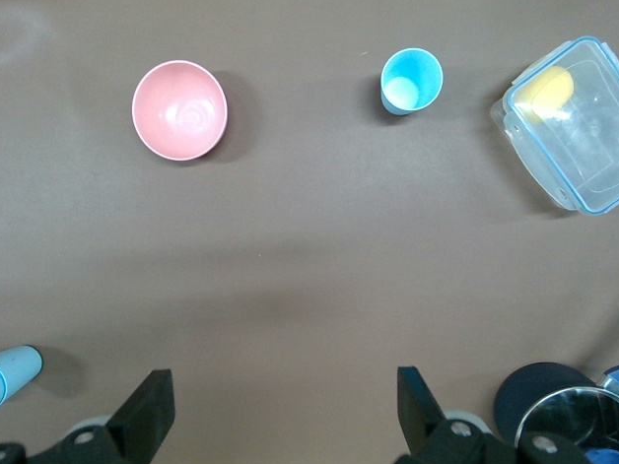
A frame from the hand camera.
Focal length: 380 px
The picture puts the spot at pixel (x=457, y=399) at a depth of 23.5 inches.
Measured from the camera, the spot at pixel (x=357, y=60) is 21.8 inches away.
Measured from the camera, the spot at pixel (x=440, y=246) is 22.6 inches away.
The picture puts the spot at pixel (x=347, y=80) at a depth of 22.0 inches.
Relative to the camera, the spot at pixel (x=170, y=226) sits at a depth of 23.6 inches.
